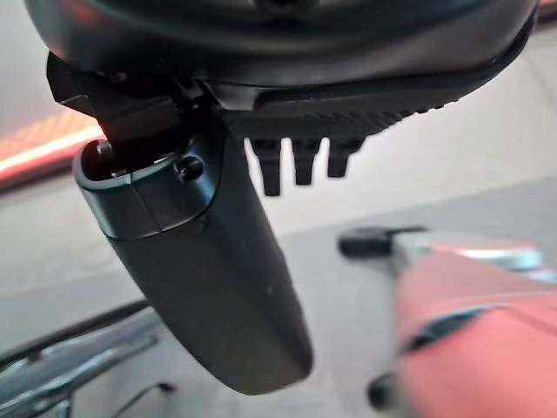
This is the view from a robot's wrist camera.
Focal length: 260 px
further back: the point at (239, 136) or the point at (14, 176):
the point at (14, 176)
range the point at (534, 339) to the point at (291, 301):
8 centimetres
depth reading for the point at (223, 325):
7 centimetres
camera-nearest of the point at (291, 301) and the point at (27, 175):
the point at (291, 301)
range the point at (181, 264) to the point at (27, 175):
104 centimetres
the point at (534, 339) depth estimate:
8 centimetres
